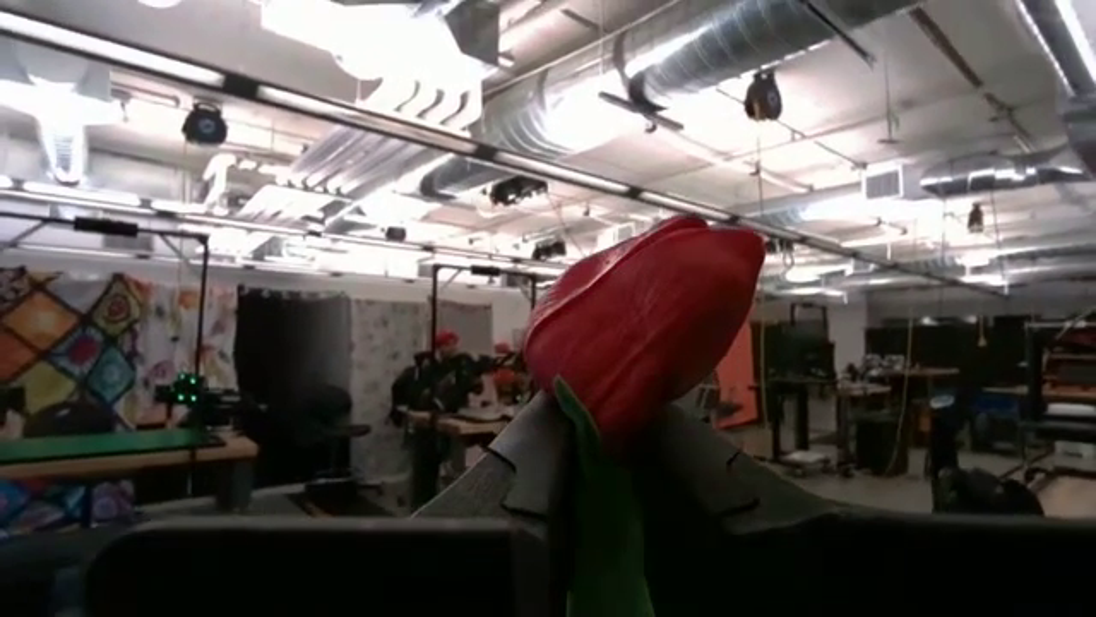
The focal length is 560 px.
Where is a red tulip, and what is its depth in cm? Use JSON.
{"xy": [641, 314], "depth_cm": 8.8}
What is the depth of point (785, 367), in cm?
580.3
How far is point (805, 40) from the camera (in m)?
2.537
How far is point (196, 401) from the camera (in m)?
2.781
